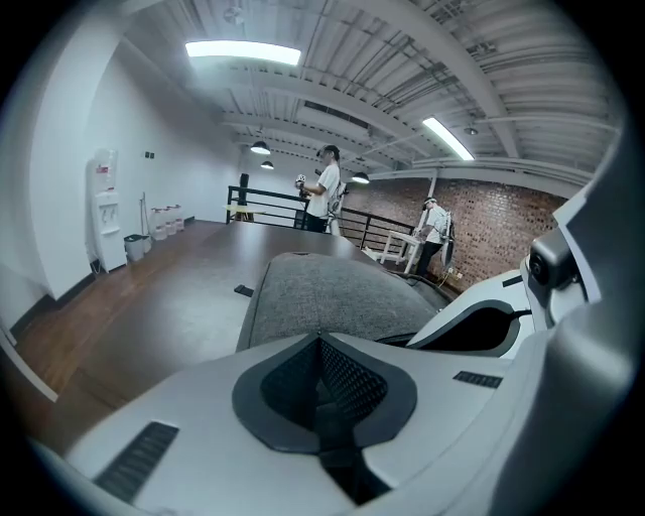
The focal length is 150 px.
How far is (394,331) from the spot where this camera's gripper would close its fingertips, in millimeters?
80

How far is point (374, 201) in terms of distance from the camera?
5439 millimetres

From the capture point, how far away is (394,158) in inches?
163.21

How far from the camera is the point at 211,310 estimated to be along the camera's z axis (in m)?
0.245

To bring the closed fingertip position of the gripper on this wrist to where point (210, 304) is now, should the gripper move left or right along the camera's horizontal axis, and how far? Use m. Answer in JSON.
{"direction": "left", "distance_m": 0.223}

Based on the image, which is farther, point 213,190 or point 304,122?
point 213,190

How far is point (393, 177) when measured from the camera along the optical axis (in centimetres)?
459.3

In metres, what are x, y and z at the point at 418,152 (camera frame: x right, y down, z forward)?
(2.664, -2.651, 3.112)

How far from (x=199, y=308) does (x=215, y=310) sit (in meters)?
0.033

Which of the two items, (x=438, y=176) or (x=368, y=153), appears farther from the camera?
(x=368, y=153)

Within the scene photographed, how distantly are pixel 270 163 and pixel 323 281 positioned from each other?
631.7 cm

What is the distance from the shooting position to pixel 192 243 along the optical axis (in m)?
2.155

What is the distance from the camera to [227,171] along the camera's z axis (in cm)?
444.7

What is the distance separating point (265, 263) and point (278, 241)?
0.260 metres

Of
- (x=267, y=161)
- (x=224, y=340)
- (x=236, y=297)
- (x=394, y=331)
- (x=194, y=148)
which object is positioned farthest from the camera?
(x=267, y=161)

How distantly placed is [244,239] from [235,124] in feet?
15.232

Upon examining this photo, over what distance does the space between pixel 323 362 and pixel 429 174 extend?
16.049ft

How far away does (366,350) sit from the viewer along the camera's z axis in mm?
75

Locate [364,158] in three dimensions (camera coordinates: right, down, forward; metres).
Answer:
(1.540, -3.113, 4.396)

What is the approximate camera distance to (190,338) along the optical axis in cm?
17.9

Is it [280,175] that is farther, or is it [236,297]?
[280,175]

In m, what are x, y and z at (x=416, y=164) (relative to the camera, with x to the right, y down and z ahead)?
(2.747, -2.454, 3.403)

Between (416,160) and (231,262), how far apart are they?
192.24 inches

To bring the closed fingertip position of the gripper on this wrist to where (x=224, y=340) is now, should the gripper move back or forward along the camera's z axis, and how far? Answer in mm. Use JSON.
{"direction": "forward", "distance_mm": 90}

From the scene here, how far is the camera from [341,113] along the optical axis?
2.472 meters

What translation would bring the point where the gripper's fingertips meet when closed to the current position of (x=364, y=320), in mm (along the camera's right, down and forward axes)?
(39, 15, 32)

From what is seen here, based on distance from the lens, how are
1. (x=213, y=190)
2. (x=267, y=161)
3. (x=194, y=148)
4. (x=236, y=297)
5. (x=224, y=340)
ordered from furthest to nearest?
(x=267, y=161)
(x=213, y=190)
(x=194, y=148)
(x=236, y=297)
(x=224, y=340)
